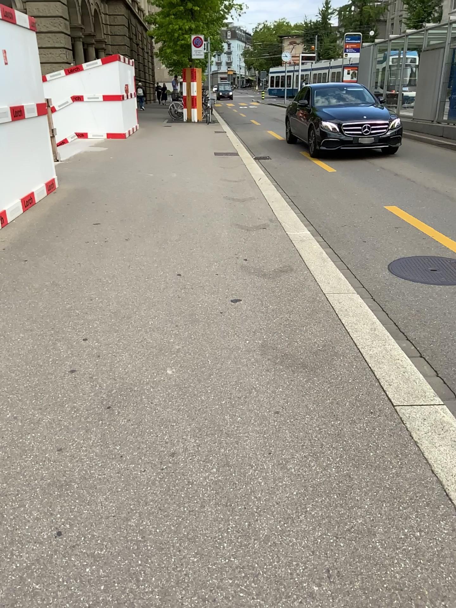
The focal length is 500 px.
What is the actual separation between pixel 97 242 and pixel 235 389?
2.67m

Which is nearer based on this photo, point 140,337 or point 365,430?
point 365,430

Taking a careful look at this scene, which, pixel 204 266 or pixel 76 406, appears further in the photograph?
pixel 204 266

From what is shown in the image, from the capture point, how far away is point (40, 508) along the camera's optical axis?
1756 mm

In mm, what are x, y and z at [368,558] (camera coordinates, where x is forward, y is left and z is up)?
(1604, -442, -813)

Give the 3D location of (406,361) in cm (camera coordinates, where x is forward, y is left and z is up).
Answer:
(281, -99, -33)

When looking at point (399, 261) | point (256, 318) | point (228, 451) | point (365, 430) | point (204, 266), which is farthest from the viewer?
point (399, 261)

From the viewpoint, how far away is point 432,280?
4.12 meters

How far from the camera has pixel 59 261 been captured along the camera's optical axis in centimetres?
415

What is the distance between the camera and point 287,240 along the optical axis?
4848 millimetres

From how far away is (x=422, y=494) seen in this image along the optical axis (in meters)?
1.86

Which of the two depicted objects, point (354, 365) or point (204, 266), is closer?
point (354, 365)

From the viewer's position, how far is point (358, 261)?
14.7ft

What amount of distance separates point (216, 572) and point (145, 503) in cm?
38

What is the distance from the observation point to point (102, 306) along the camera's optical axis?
131 inches

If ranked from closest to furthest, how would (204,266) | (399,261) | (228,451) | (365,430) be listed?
1. (228,451)
2. (365,430)
3. (204,266)
4. (399,261)

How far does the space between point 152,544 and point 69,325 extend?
173 centimetres

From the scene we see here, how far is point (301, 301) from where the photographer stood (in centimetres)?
351

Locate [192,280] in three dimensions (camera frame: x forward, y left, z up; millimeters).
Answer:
(3830, 277, 166)

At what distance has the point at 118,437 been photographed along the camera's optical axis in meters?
2.12

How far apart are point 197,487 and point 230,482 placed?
0.13 m

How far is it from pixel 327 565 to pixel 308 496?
0.94 feet

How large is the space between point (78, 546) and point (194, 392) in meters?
0.96
